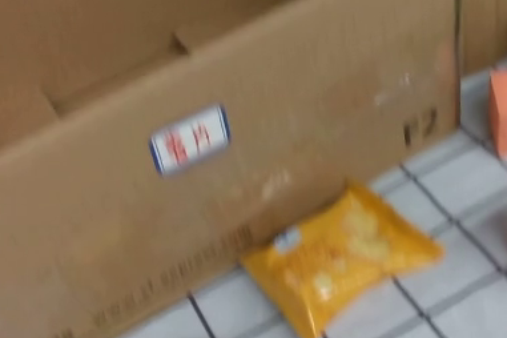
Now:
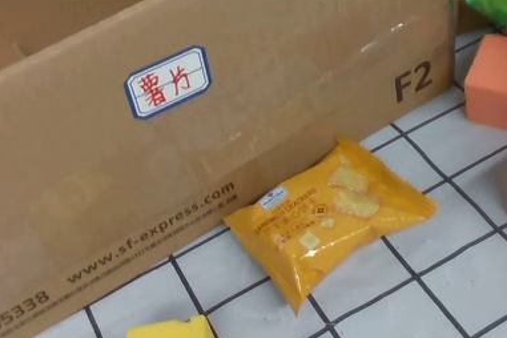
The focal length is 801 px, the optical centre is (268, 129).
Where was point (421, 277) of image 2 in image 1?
[430, 318]
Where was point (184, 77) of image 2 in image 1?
[205, 135]
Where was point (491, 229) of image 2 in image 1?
[497, 271]
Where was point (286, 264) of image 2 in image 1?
[300, 303]
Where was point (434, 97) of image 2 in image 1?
[441, 142]
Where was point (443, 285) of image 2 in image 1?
[451, 325]
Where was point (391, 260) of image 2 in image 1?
[401, 300]
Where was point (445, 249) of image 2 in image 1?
[451, 291]
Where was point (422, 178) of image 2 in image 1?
[430, 222]
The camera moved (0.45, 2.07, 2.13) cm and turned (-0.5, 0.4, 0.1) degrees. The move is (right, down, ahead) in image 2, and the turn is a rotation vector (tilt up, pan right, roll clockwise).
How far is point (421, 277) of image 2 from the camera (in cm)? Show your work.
In image 1: (430, 318)
Lens distortion: small
With the camera's turn undone = (430, 318) rotated by (0.5, -0.4, -0.1) degrees = (424, 310)
Parallax in y = 310 - 277 = 33 px
Pixels from centre = 310 - 129 = 181 px
Depth = (focal length * move down - pixels from centre * move ahead) / parallax = (801 * 2.07 - 181 * 2.13) / 33 = (1658.07 - 385.53) / 33 = 1272.54 / 33 = 38.6 cm
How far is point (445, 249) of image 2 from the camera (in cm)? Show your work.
In image 1: (451, 291)
Lens distortion: small
With the camera's turn undone = (451, 291) rotated by (0.5, -0.4, -0.1) degrees = (445, 283)
Parallax in y = 283 - 249 = 34 px
Pixels from centre = 283 - 129 = 154 px
Depth = (focal length * move down - pixels from centre * move ahead) / parallax = (801 * 2.07 - 154 * 2.13) / 34 = (1658.07 - 328.02) / 34 = 1330.05 / 34 = 39.1 cm
